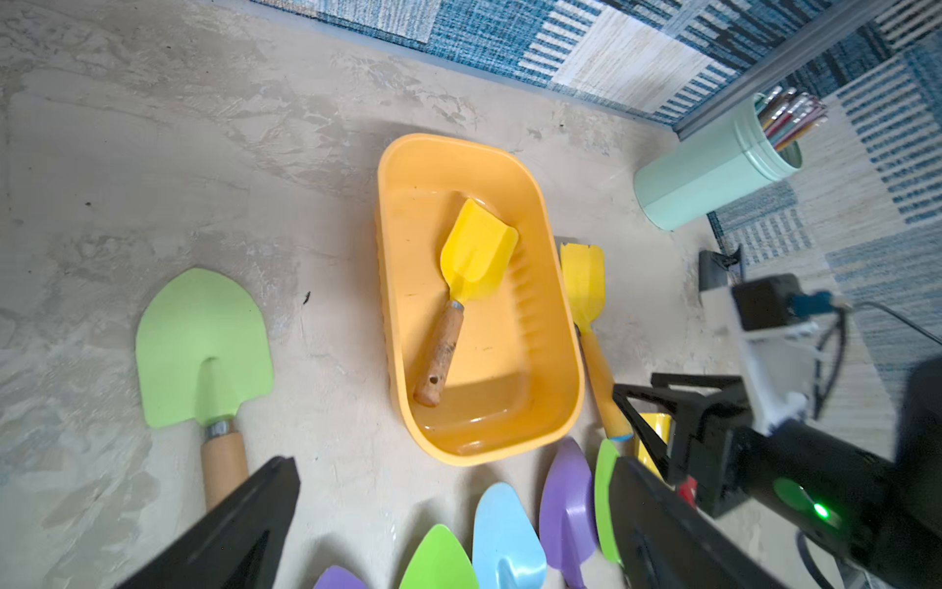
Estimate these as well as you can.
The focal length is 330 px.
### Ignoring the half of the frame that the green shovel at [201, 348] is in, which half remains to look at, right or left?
right

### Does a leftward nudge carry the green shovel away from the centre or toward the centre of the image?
away from the centre

